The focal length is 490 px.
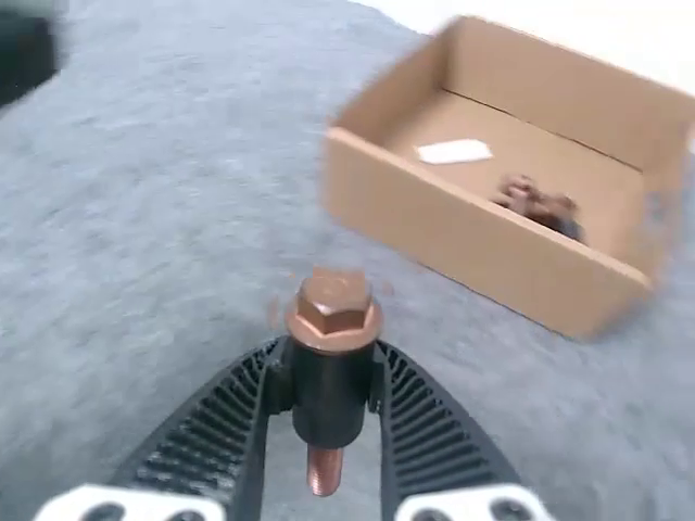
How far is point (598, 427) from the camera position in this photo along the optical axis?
10.24 inches

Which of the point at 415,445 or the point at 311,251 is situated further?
the point at 311,251

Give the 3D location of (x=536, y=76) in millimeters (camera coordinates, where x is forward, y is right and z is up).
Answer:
(384, 140, 144)

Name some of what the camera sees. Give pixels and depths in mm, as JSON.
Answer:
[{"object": "copper bolt", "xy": [331, 310], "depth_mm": 107}, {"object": "black sleeve", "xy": [325, 395], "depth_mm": 118}]

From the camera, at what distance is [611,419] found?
26.3 centimetres

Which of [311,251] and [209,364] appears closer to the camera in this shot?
[209,364]

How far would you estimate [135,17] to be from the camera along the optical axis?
444mm

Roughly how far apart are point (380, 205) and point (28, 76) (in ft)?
0.697

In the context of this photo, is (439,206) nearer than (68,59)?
Yes

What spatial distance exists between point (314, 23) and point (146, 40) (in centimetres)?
15.2

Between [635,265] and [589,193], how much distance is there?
105 mm

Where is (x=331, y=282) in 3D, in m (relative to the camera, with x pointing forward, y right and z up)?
(0.114, -0.006, -0.005)

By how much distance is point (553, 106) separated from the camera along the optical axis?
392 millimetres

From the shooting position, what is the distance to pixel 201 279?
11.40 inches

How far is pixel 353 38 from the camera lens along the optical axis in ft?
1.507

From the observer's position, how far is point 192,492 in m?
0.078

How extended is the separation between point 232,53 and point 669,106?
34.5 centimetres

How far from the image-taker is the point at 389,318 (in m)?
0.286
